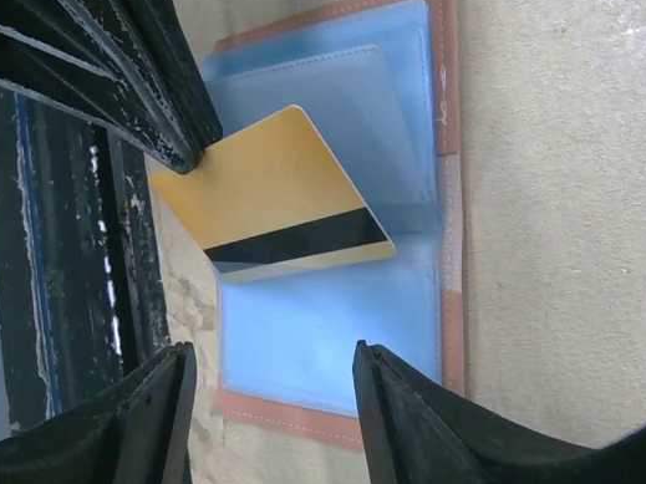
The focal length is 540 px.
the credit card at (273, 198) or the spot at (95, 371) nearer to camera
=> the credit card at (273, 198)
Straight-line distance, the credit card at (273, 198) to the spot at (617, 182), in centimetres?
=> 9.7 cm
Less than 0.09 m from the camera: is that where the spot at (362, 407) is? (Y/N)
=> N
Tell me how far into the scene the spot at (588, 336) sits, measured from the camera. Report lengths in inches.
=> 6.2 in
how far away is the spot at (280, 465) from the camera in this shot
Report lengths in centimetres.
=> 21.9 cm
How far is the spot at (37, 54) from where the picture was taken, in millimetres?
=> 159 mm
